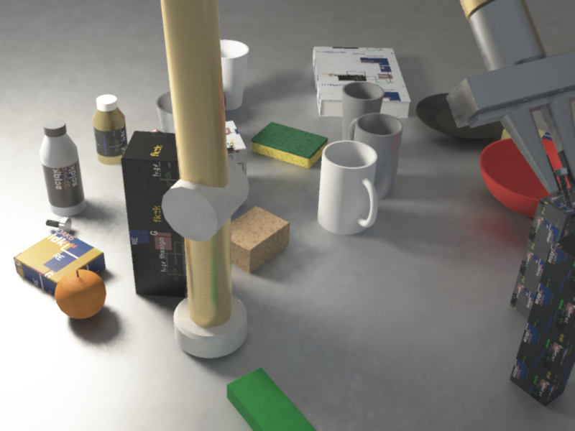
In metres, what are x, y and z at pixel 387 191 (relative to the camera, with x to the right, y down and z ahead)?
(0.152, -0.037, 1.136)

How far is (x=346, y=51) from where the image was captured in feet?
4.949

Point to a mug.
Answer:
(347, 187)

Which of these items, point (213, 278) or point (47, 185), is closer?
point (213, 278)

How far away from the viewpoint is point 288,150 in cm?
120.0

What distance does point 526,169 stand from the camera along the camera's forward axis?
46.85 inches

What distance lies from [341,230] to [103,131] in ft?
1.332

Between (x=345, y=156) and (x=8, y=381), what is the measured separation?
536 mm

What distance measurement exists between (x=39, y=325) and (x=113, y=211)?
0.797 ft

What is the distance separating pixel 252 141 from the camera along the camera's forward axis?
1.225 m

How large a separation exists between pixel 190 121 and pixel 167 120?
1.542ft

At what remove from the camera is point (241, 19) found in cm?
172.3

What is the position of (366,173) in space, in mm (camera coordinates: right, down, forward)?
(107, -57, 1009)

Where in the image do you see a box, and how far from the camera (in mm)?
(57, 259), 950 mm

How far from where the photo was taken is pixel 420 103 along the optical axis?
53.74 inches

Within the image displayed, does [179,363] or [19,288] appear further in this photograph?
[19,288]

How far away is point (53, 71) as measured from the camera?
1462 mm

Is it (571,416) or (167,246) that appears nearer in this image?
(571,416)

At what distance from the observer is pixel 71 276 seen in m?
0.883
